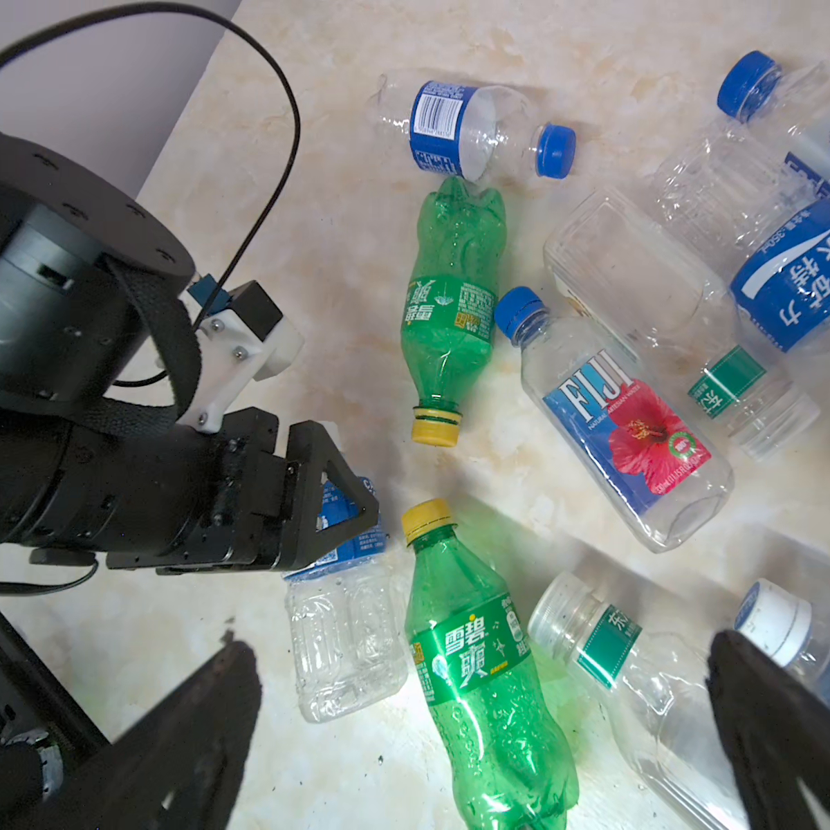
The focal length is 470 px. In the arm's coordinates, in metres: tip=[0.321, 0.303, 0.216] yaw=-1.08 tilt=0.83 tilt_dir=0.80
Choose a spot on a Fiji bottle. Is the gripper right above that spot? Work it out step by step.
Fiji bottle: at (620, 432)
Where the gripper would land: (578, 594)
Gap right in the picture ~ 0.030 m
Gap up in the picture ~ 0.075 m
Picture right, in the arm's axes = (cos(yaw), sin(yaw)) = (cos(-1.08), sin(-1.08)) = (0.471, -0.882)
Picture up, in the arm's axes = (-sin(yaw), cos(yaw)) = (0.882, 0.471)
Move = gap right * picture right + gap up * picture up = 0.030 * (0.471, -0.882) + 0.075 * (0.882, 0.471) = (0.080, 0.009) m
New position = tip + move = (0.321, 0.303) + (0.080, 0.009) = (0.401, 0.312) m
Distance to move = sqrt(0.080**2 + 0.009**2) = 0.081 m
Lined up (within 0.02 m)? 0.081 >= 0.02, so no
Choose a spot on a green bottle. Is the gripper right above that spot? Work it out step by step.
Green bottle: at (483, 689)
Where the gripper would land: (578, 594)
Gap right in the picture ~ -0.045 m
Gap up in the picture ~ -0.040 m
Picture right, in the arm's axes = (cos(yaw), sin(yaw)) = (cos(-1.08), sin(-1.08)) = (0.471, -0.882)
Picture up, in the arm's axes = (-sin(yaw), cos(yaw)) = (0.882, 0.471)
Move = gap right * picture right + gap up * picture up = -0.045 * (0.471, -0.882) + (-0.040) * (0.882, 0.471) = (-0.056, 0.021) m
New position = tip + move = (0.321, 0.303) + (-0.056, 0.021) = (0.265, 0.324) m
Distance to move = sqrt((-0.056)**2 + 0.021**2) = 0.060 m
Lined up (within 0.02 m)? 0.060 >= 0.02, so no
